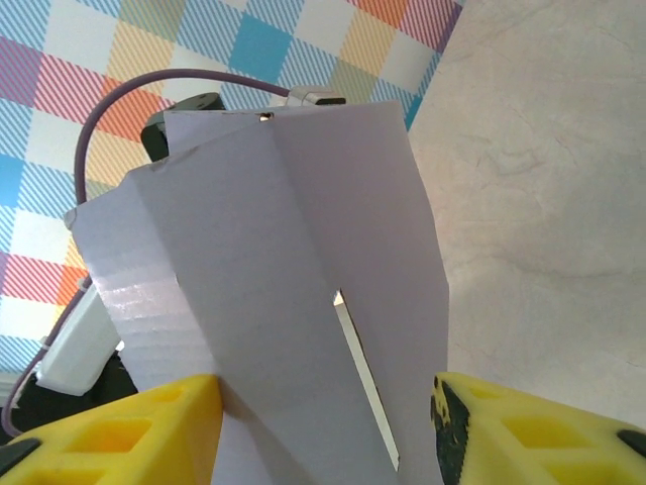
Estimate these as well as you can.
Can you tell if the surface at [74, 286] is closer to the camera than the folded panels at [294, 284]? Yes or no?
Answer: No.
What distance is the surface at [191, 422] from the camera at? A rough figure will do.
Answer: 8 cm.
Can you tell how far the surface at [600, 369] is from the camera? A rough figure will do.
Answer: 34 cm.
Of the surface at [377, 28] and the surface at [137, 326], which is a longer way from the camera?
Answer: The surface at [377, 28].
